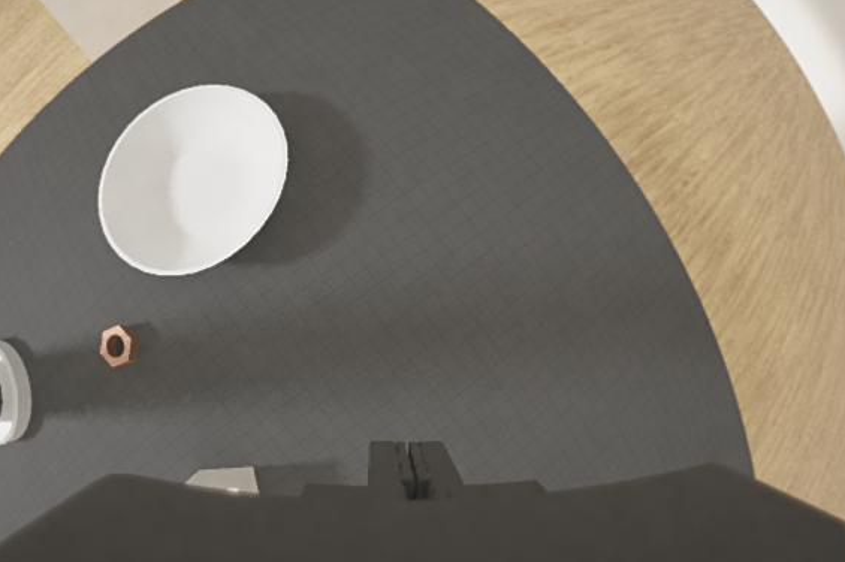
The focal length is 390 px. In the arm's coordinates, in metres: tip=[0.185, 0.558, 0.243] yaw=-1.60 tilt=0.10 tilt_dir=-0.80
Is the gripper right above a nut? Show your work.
Nut: at (111, 346)
Where the gripper would land: (370, 397)
Error right in the picture ≈ -0.188 m
Error up in the picture ≈ 0.029 m
Picture right, in the arm's axes = (cos(yaw), sin(yaw)) = (cos(-1.60), sin(-1.60)) = (-0.029, -1.000)
Picture up, in the arm's axes = (-sin(yaw), cos(yaw)) = (1.000, -0.029)
Move = error right × picture right + error up × picture up = -0.188 × (-0.029, -1.000) + 0.029 × (1.000, -0.029) = (0.034, 0.187) m
Goal = tip + move = (0.185, 0.558) + (0.034, 0.187) = (0.219, 0.745) m
Distance to move = √(0.034² + 0.187²) = 0.190 m
Lined up (within 0.02 m)? 0.190 ≥ 0.02, so no
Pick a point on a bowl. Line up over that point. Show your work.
Bowl: at (192, 180)
Where the gripper would land: (370, 397)
Error right in the picture ≈ -0.132 m
Error up in the picture ≈ 0.148 m
Picture right, in the arm's axes = (cos(yaw), sin(yaw)) = (cos(-1.60), sin(-1.60)) = (-0.029, -1.000)
Picture up, in the arm's axes = (-sin(yaw), cos(yaw)) = (1.000, -0.029)
Move = error right × picture right + error up × picture up = -0.132 × (-0.029, -1.000) + 0.148 × (1.000, -0.029) = (0.152, 0.128) m
Goal = tip + move = (0.185, 0.558) + (0.152, 0.128) = (0.337, 0.686) m
Distance to move = √(0.152² + 0.128²) = 0.199 m
Lined up already (within 0.02 m)? 0.199 ≥ 0.02, so no
